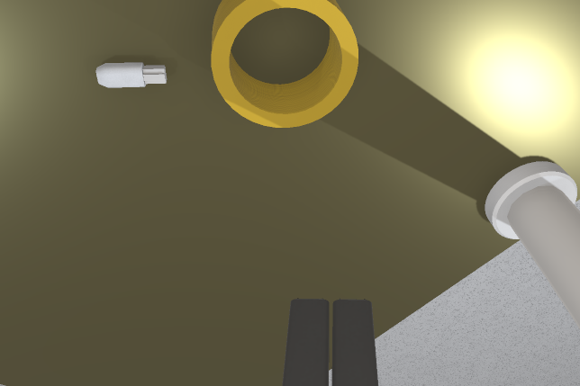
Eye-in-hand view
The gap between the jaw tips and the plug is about 294 millimetres.
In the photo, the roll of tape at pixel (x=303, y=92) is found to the left of the gripper.
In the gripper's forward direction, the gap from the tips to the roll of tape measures 268 millimetres.
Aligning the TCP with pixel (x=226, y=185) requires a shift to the left.
